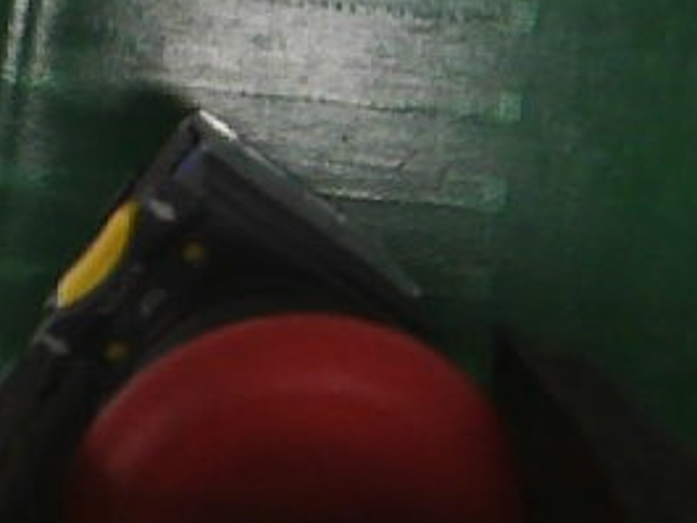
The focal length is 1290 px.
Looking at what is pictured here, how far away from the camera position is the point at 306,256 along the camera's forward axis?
15.0 centimetres

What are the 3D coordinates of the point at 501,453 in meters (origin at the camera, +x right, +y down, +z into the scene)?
(0.013, 0.017, 0.117)

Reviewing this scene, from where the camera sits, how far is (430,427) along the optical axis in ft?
0.365

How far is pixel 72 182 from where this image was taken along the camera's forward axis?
19.6cm

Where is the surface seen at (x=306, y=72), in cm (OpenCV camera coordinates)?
(-0.7, -3.0, 20.0)

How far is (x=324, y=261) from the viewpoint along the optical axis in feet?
0.495

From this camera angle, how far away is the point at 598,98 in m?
0.209

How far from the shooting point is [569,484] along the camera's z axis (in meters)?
0.108

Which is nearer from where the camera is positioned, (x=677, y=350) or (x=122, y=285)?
(x=122, y=285)

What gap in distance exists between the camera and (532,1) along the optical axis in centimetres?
20.4

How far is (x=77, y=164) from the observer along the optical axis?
0.196 meters

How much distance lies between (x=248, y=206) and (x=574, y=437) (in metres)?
0.054

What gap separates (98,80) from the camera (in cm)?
19.4

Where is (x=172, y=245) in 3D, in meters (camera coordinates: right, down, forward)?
(-0.020, -0.002, 0.145)

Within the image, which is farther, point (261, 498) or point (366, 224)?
point (366, 224)

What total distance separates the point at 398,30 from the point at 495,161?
0.027m

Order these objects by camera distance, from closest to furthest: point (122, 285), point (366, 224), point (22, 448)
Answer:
point (22, 448), point (122, 285), point (366, 224)

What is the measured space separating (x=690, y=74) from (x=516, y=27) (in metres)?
0.030

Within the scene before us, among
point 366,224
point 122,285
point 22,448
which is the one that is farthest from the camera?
point 366,224

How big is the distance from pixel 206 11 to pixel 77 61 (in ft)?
0.069

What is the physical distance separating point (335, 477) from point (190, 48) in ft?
0.340

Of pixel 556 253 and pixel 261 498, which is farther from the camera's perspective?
pixel 556 253

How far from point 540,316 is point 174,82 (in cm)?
7.1
